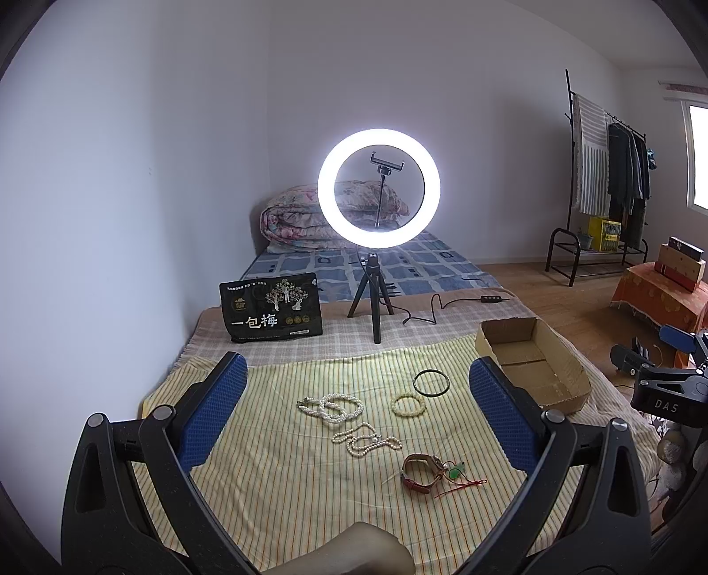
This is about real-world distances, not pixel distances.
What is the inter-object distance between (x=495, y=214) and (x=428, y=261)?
1.10 meters

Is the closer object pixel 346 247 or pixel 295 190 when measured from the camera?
pixel 295 190

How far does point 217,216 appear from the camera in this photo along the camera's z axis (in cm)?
85.8

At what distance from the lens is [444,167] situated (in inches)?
67.97

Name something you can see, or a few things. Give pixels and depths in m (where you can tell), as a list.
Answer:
- thin black bangle [431,382]
- folded quilt [291,220]: 1.286 m
- open cardboard box [571,376]: 0.387 m
- yellow striped cloth [275,477]: 0.299 m
- red-brown strap [421,471]: 0.308 m
- black snack bag [271,309]: 0.616 m

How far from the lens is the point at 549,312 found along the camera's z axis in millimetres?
1279

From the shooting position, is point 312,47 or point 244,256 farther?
point 312,47

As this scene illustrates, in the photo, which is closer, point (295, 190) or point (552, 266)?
point (295, 190)

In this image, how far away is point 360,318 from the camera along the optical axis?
28.43 inches

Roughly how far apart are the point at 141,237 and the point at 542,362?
0.90 metres

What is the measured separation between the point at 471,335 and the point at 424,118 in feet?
5.18

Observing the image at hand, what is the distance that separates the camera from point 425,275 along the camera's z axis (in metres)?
1.04

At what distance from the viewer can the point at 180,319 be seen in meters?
0.59

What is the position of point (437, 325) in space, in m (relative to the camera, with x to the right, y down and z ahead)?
(0.210, 0.117, 0.669)

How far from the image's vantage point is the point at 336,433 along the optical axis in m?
0.38

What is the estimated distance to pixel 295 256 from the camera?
128.1cm

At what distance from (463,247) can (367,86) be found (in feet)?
4.47

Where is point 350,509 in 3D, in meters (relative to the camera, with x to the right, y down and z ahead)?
(-0.006, 0.296, 0.258)
